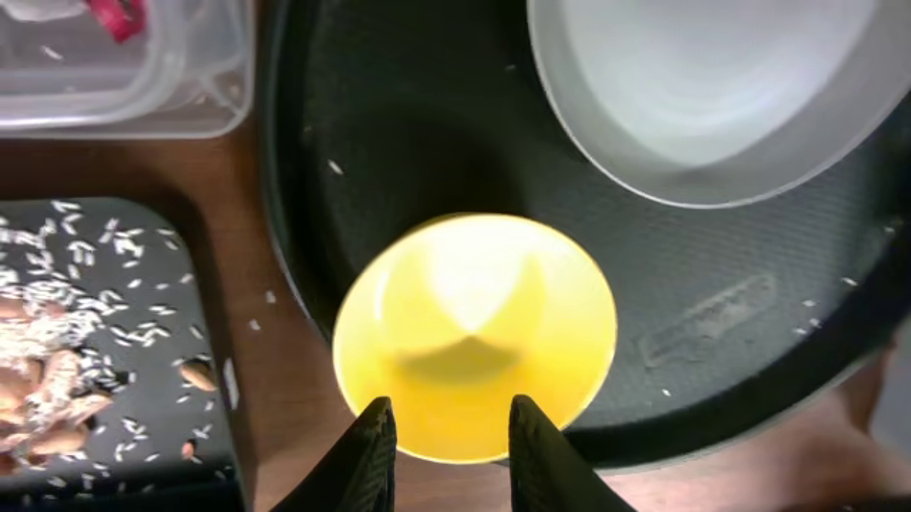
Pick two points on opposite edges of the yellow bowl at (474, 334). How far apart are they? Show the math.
Actual span ≈ 11.9 cm
Opposite edges: (348, 402), (600, 270)
Span in the image = sqrt((600 - 348)^2 + (402 - 270)^2) = 284 px
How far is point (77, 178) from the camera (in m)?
0.197
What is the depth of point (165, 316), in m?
0.221
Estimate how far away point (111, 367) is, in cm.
22.5
